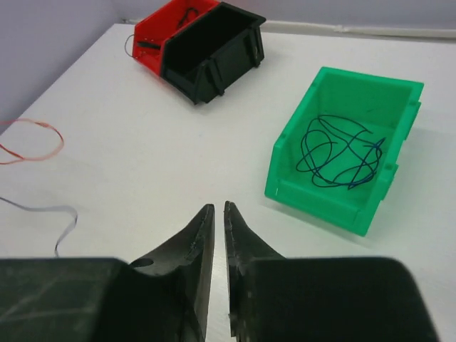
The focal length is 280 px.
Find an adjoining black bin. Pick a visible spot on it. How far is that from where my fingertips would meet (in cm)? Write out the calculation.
Where the fingertips would meet: at (219, 209), depth ≈ 14.9 cm
Adjoining black bin: at (190, 71), depth ≈ 55.8 cm
Forward = object depth - fingertip depth = 55.8 - 14.9 = 40.9 cm
Right of the fingertips ≈ -7.2 cm
Down from the fingertips ≈ -22.0 cm
Total distance = √(forward² + right² + down²) = √(40.9² + (-7.2)² + (-22.0)²) = 47.0 cm
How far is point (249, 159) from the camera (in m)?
0.413
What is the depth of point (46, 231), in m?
0.437
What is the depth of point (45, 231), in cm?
43.7
